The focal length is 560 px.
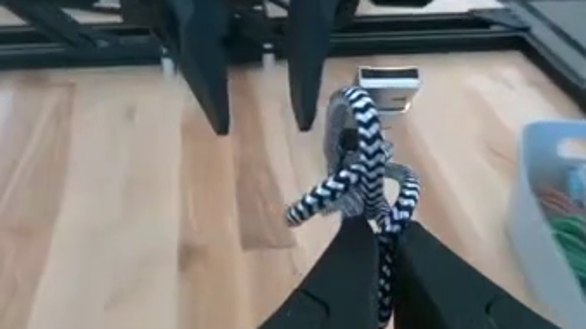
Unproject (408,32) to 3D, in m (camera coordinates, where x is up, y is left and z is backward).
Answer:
(0.165, -0.144, -0.689)

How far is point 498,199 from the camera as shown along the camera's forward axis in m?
0.458

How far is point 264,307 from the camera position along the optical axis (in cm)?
37.0

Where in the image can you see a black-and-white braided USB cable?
[361,186]

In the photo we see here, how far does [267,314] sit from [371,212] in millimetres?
272

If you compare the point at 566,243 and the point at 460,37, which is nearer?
the point at 566,243

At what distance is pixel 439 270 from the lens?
80 mm

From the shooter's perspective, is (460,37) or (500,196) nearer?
(500,196)

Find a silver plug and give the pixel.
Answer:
(385,92)

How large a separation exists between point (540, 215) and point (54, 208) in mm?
352

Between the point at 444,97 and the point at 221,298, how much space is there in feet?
1.119

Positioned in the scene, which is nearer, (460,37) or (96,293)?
(96,293)

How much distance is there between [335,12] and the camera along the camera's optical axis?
0.663 ft

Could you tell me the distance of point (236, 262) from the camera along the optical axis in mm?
402

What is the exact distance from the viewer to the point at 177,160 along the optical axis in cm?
49.6

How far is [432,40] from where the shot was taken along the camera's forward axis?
679mm

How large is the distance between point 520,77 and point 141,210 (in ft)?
1.472

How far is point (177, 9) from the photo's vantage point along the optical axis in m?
0.186

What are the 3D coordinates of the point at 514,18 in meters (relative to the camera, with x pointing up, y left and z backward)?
(0.196, -0.297, -0.731)
